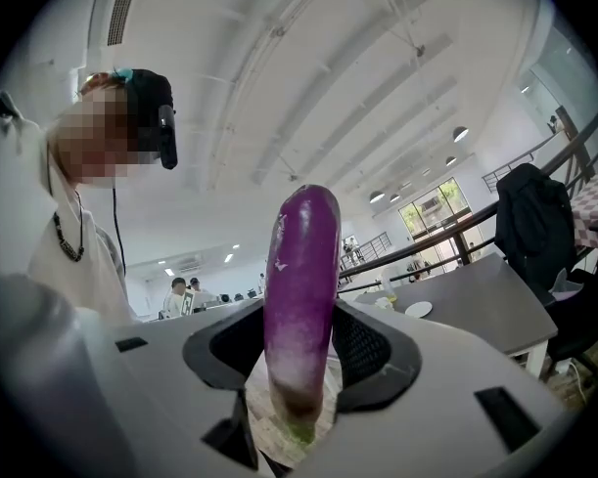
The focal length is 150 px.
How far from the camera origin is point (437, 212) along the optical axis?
5.044m

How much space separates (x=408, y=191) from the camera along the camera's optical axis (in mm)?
5433

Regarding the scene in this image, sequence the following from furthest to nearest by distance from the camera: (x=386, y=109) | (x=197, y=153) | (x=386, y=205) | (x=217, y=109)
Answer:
(x=386, y=205) > (x=386, y=109) > (x=197, y=153) > (x=217, y=109)

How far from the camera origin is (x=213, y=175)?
2.420 meters

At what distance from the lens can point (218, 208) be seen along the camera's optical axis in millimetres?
2816

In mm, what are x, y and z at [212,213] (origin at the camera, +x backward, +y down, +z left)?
(-2720, -498, 1731)

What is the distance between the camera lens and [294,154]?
3301 mm

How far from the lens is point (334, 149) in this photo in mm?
3507

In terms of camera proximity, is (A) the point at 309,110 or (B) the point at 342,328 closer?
(B) the point at 342,328

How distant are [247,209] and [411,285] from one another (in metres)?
3.214

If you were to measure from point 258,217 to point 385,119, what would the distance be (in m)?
4.102

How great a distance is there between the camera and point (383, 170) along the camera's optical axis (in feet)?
15.880

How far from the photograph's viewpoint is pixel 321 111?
7.686ft

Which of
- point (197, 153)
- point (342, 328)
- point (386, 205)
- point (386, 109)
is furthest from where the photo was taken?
point (386, 205)

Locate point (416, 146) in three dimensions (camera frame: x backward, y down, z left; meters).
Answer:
(-3.804, -3.200, -4.107)

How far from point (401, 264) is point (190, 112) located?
8201 millimetres

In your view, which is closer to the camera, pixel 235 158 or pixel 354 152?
pixel 235 158

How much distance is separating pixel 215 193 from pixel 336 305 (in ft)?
11.333

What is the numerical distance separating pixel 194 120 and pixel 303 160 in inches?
109.16

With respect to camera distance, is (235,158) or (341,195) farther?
(341,195)

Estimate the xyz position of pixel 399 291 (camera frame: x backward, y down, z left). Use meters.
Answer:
(-0.985, 0.414, -0.771)

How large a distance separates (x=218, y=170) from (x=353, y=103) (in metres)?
3.065

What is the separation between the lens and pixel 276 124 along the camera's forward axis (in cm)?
228.0
